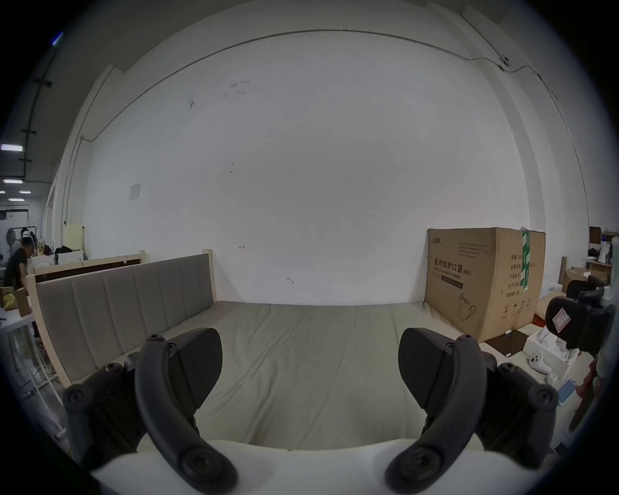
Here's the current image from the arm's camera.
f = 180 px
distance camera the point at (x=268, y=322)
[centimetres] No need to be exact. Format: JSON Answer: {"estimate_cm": 90}
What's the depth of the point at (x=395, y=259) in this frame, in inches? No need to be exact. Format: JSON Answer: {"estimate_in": 44}
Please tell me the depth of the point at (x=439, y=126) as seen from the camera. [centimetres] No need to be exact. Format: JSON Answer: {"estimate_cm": 98}
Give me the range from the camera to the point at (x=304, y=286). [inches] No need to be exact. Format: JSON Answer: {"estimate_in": 46}
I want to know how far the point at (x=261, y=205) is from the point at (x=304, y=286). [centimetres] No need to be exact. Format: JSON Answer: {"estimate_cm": 61}
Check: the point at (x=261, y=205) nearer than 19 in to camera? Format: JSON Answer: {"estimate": false}
